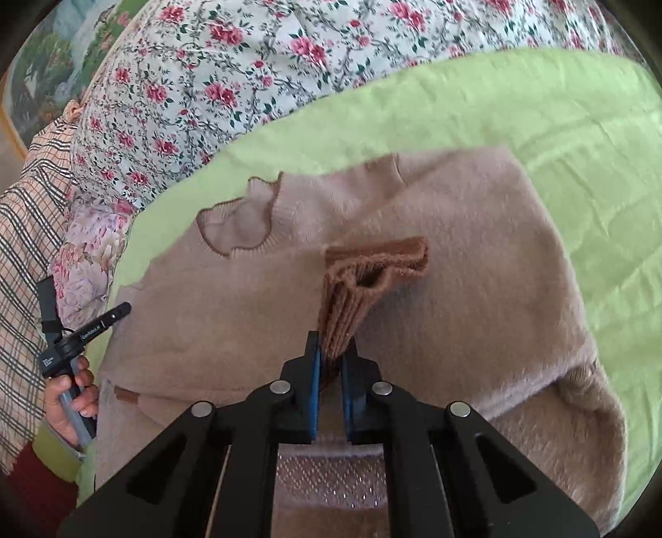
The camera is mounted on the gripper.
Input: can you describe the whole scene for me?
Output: a pinkish-beige knit garment is laid out on a light green quilted cover, and a black gripper is pinching a brown ribbed piece of it in the middle. at the left, a hand holds a black and grey handheld device. behind are a white fabric with red flowers, a checked cloth and part of a colourful picture.
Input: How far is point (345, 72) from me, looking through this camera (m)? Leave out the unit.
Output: 0.248
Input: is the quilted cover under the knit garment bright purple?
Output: no, it's light green.
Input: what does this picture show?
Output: a black two-fingered gripper holding the brown ribbed part of a beige knit garment that's spread on a light green cover.
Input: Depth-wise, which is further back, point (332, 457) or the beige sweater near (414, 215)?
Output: beige sweater near (414, 215)
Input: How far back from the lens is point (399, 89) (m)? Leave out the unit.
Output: 0.219
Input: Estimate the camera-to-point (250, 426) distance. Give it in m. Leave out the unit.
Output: 0.060
